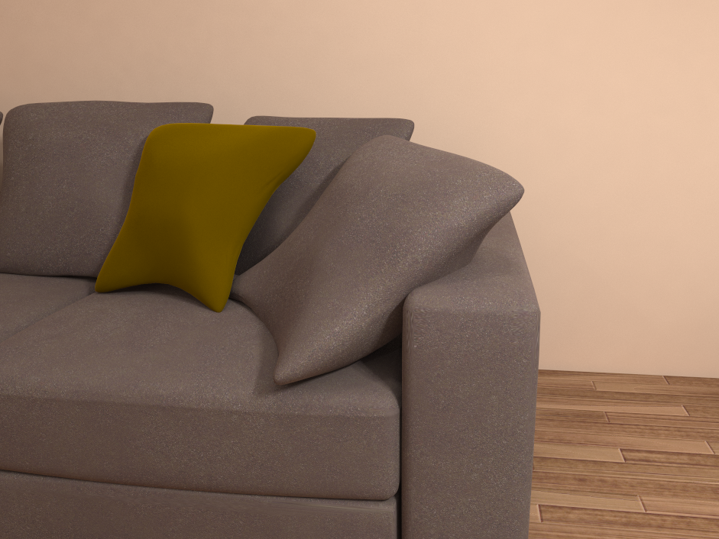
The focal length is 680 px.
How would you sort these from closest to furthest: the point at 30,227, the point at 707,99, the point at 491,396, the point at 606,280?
the point at 491,396 → the point at 30,227 → the point at 707,99 → the point at 606,280

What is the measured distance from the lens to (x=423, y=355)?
1.31 meters

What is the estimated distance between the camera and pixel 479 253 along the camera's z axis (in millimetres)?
1612

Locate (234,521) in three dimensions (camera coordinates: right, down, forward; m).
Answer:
(-0.27, 0.55, 1.48)

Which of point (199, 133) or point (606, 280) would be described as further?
point (606, 280)

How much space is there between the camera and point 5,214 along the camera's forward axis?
2225mm

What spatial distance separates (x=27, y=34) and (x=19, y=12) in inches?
3.5

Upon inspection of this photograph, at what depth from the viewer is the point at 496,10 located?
246 centimetres

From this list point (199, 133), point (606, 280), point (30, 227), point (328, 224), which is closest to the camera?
point (328, 224)

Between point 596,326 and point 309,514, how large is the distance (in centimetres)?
168

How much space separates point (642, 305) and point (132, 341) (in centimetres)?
196

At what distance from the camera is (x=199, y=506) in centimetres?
148

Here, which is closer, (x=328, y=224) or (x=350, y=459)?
(x=350, y=459)

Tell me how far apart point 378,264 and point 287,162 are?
1.94ft

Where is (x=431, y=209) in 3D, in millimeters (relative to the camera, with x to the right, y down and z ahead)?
(143, -119, 1351)

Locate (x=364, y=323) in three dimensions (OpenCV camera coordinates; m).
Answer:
(0.01, 0.11, 1.34)

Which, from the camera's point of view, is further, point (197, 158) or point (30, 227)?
point (30, 227)

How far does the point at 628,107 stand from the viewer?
2.48 m

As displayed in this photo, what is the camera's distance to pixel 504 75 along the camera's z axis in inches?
99.1

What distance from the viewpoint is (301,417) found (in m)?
1.37

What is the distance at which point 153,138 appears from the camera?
2019 mm

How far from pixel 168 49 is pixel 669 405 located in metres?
2.34

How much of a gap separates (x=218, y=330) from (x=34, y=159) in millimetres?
1033
